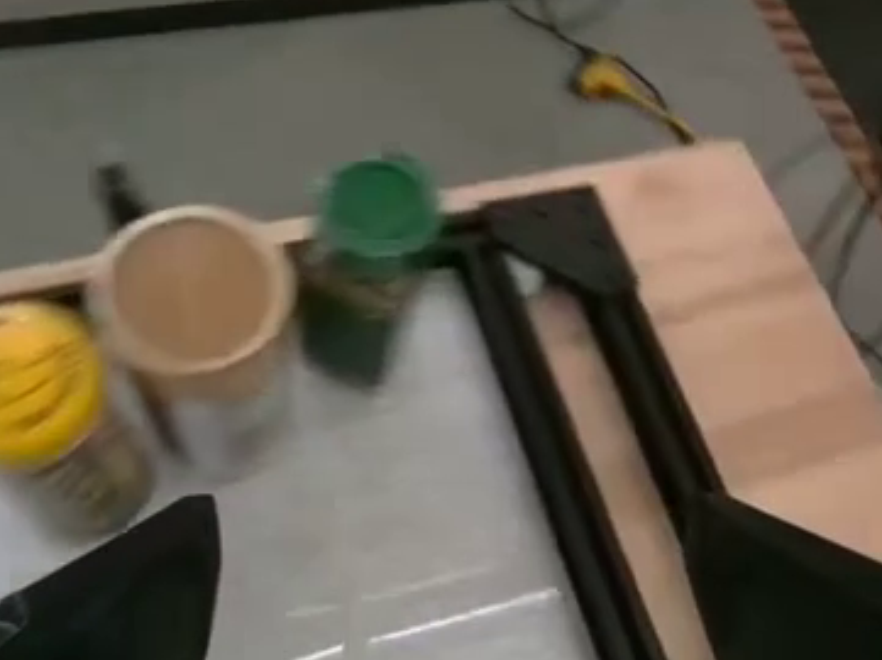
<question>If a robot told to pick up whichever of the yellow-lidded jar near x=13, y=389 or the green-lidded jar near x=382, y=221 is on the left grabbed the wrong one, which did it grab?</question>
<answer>the green-lidded jar</answer>
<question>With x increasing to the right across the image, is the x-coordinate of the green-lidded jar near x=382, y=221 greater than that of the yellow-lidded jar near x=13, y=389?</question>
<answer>yes</answer>
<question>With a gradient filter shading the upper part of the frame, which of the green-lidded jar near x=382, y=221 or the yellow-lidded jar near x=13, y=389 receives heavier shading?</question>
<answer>the green-lidded jar</answer>
